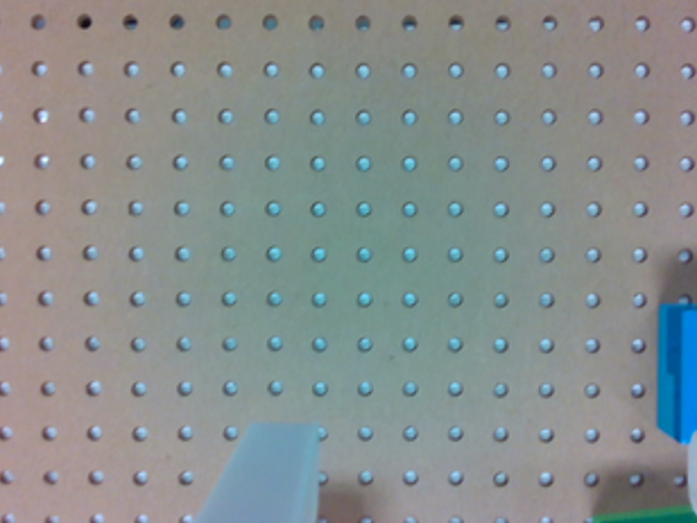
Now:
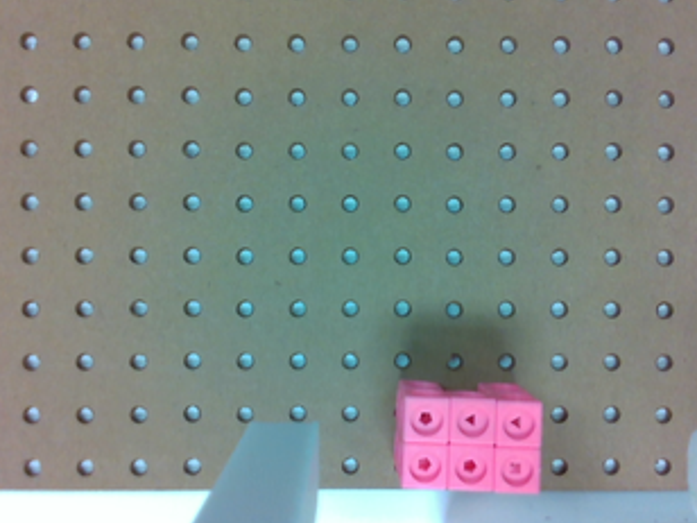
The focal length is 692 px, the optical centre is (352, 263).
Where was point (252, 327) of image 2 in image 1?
[146, 495]
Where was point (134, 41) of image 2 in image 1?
[44, 252]
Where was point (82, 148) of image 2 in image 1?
[1, 343]
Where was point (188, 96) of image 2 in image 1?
[91, 298]
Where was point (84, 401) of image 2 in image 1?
out of view
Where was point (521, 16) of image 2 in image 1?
[375, 230]
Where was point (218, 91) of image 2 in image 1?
[115, 295]
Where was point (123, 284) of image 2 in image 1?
[36, 458]
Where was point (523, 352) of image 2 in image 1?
[379, 515]
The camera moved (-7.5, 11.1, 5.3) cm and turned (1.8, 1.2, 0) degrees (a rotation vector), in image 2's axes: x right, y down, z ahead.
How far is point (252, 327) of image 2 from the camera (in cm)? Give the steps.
Same point in image 1: (146, 495)
Lens distortion: small
With the camera's turn undone = (146, 495) rotated by (-1.8, -1.2, 0) degrees = (128, 521)
Shift in y = 521 − 327 = 194 px
Pixels from centre = 521 − 263 = 258 px
Depth = (focal length × move down − pixels from centre × move ahead) / shift = (692 × 11.1 − 258 × 5.3) / 194 = (7681.2 − 1367.4) / 194 = 6313.8 / 194 = 32.5 cm
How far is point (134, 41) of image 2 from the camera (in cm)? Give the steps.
Same point in image 1: (44, 252)
Lens distortion: small
With the camera's turn undone = (44, 252) rotated by (-1.8, -1.2, 0) degrees = (26, 274)
Shift in y = 274 − 41 = 233 px
Pixels from centre = 274 − 263 = 11 px
Depth = (focal length × move down − pixels from centre × move ahead) / shift = (692 × 11.1 − 11 × 5.3) / 233 = (7681.2 − 58.3) / 233 = 7622.9 / 233 = 32.7 cm
